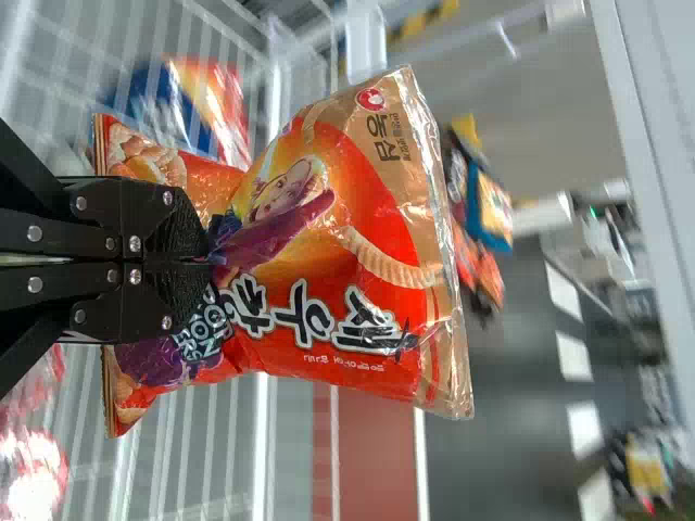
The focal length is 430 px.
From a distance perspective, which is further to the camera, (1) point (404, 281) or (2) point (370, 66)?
(2) point (370, 66)

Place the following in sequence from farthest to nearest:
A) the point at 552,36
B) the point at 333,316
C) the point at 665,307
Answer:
the point at 552,36, the point at 665,307, the point at 333,316

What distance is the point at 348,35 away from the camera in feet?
5.41

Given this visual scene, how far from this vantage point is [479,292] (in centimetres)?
136.7

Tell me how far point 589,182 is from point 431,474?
1781mm

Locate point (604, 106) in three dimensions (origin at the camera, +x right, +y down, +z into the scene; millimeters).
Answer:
(880, -530, 1482)

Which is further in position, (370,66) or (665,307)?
(370,66)

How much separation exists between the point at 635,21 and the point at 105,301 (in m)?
0.33

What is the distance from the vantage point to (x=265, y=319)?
16.6 centimetres

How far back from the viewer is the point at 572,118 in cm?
155.6

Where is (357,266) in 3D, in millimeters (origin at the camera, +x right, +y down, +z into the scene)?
(2, 3, 155)

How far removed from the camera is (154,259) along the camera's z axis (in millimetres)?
148

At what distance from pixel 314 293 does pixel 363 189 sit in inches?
1.70

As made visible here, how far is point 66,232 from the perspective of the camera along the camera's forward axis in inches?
4.47

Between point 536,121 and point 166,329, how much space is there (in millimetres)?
1705

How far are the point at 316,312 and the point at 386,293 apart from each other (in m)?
0.03

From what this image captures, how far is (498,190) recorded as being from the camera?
4.692 ft

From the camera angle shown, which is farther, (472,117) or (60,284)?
(472,117)

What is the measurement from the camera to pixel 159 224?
14.8 cm

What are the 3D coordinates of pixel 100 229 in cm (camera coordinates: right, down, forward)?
(-7.4, -0.8, 12.6)

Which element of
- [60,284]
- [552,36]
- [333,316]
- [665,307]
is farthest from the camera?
[552,36]

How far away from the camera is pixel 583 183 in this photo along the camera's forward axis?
1.96 metres

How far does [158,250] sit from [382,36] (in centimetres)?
193.2
